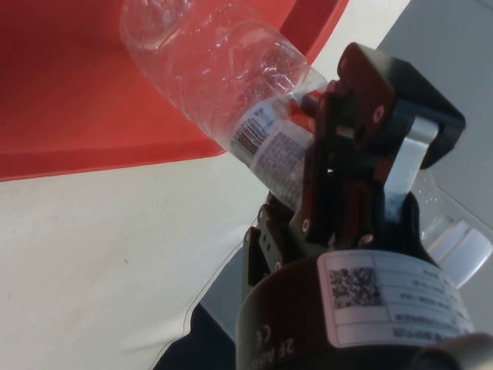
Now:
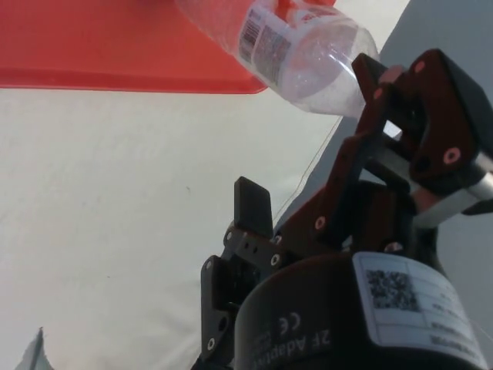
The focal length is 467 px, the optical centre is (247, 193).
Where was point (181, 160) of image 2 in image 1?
[119, 233]
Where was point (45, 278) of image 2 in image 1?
out of view
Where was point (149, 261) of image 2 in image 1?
[69, 345]
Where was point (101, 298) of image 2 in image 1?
out of view
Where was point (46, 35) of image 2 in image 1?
out of view
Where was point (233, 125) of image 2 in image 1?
[184, 186]
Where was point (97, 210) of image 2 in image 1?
[6, 307]
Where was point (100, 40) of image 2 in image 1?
[23, 111]
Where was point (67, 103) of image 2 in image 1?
out of view
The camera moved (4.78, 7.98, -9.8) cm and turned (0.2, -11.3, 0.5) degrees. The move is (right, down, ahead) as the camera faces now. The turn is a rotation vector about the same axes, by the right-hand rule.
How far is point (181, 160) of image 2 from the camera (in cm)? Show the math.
In image 1: (119, 233)
Lens distortion: small
Without the rotation = (119, 233) rotated by (-0.2, 11.3, -0.5) degrees = (214, 234)
Parallax in y = 234 − 160 = 74 px
Pixels from centre = 234 − 193 = 41 px
Depth = (focal length × move down − pixels from centre × move ahead) ÷ parallax = (467 × 7.98 − 41 × (-9.8)) ÷ 74 = (3726.66 − (-401.8)) ÷ 74 = 4128.46 ÷ 74 = 55.8 cm
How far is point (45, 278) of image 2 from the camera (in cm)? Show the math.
In image 1: out of view, so can't triangulate
Depth by eye ≈ 54.6 cm
